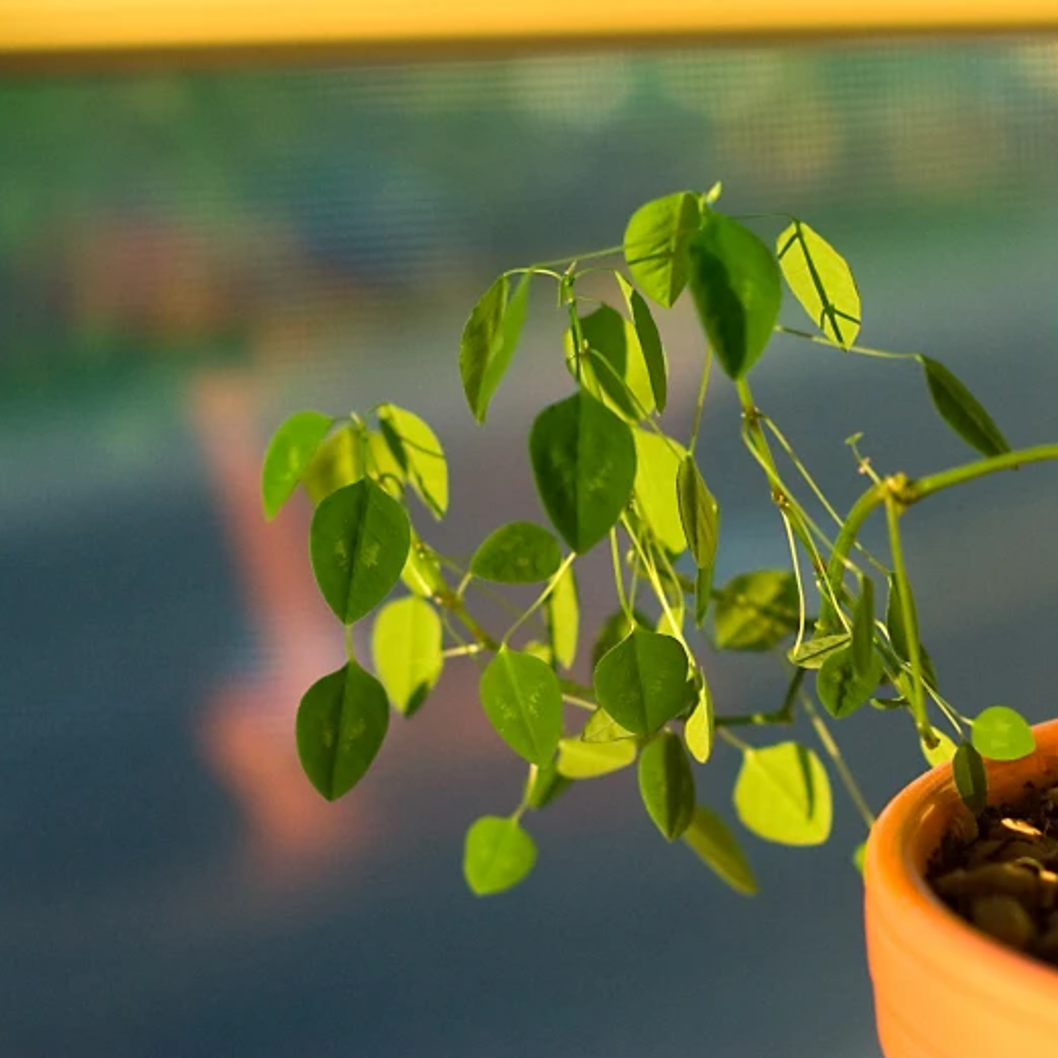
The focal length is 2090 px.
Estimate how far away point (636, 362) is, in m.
0.404
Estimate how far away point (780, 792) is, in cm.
43.3
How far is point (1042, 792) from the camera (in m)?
0.401
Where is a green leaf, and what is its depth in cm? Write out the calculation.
Pixel: (734, 291)
Edge pixels: (721, 216), (746, 374)
Apparent size = √((746 - 721)² + (374 - 216)²) = 160 px
True size ≈ 2.5 cm
Distance from the camera = focal length × true size / apparent size = 2090 × 2.5 / 160 = 32.7 cm
